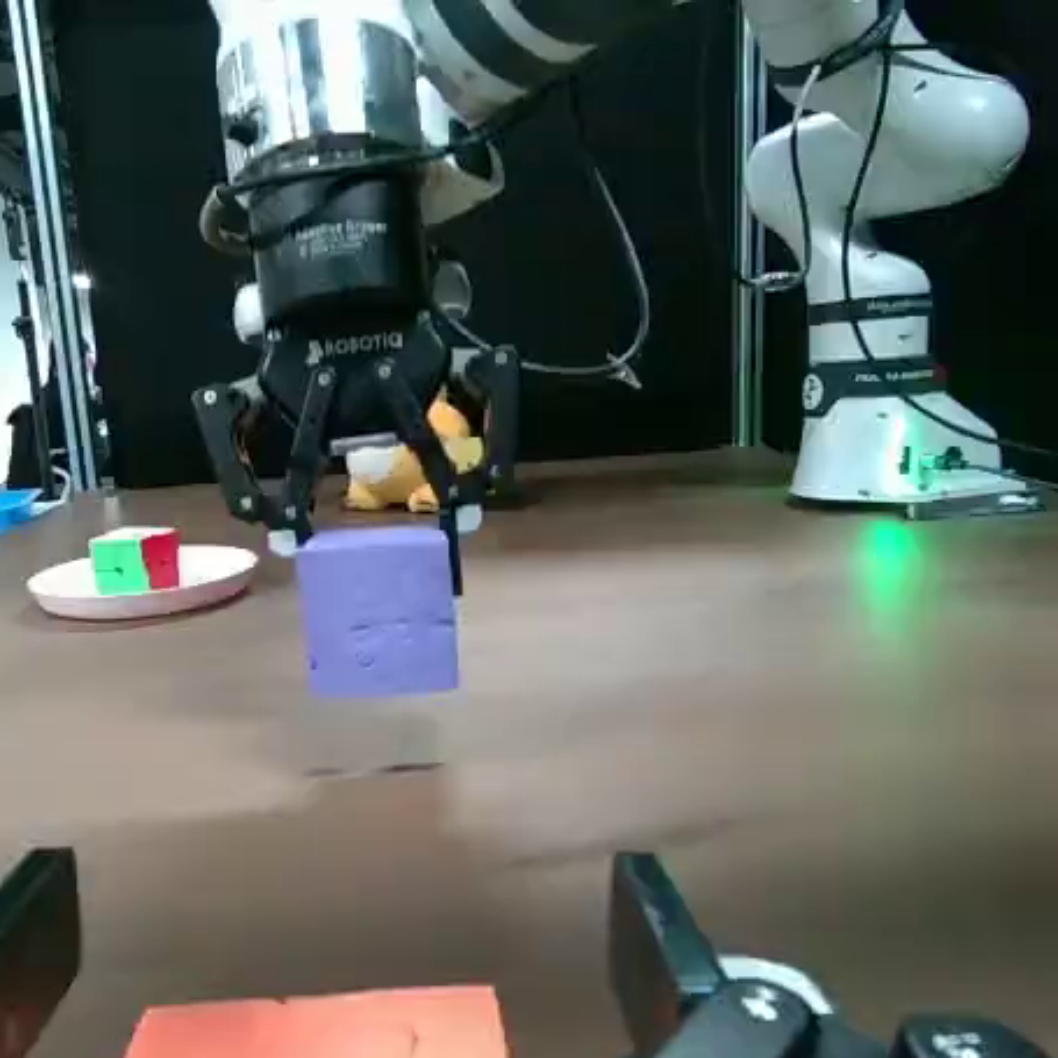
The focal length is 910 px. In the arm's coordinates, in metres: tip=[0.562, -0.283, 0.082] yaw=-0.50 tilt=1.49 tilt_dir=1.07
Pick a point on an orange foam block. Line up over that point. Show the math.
Orange foam block: pixel (410, 1052)
Going straight down, the gripper lands at: (362, 981)
Error right in the image ~ 0.009 m
Error up in the image ~ -0.018 m
Image right, in the arm's axes = (cos(yaw), sin(yaw)) = (cos(-0.50), sin(-0.50)) = (0.878, -0.479)
Image up, in the arm's axes = (-sin(yaw), cos(yaw)) = (0.479, 0.878)
Move = error right * image right + error up * image up = 0.009 * (0.878, -0.479) + (-0.018) * (0.479, 0.878) = (-0.001, -0.020) m
New position = tip + move = (0.562, -0.283) + (-0.001, -0.020) = (0.561, -0.303) m
Distance to move = sqrt((-0.001)**2 + (-0.020)**2) = 0.02002 m
Lined up to begin with (within 0.02 m)? 0.02002 >= 0.02, so no
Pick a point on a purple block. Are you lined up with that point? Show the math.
Purple block: pixel (375, 582)
Going straight down, the gripper lands at: (362, 981)
Error right in the image ~ -0.001 m
Error up in the image ~ 0.176 m
Image right, in the arm's axes = (cos(yaw), sin(yaw)) = (cos(-0.50), sin(-0.50)) = (0.878, -0.479)
Image up, in the arm's axes = (-sin(yaw), cos(yaw)) = (0.479, 0.878)
Move = error right * image right + error up * image up = -0.001 * (0.878, -0.479) + 0.176 * (0.479, 0.878) = (0.083, 0.155) m
New position = tip + move = (0.562, -0.283) + (0.083, 0.155) = (0.645, -0.128) m
Distance to move = sqrt(0.083**2 + 0.155**2) = 0.176 m
Lined up (within 0.02 m)? 0.176 >= 0.02, so no
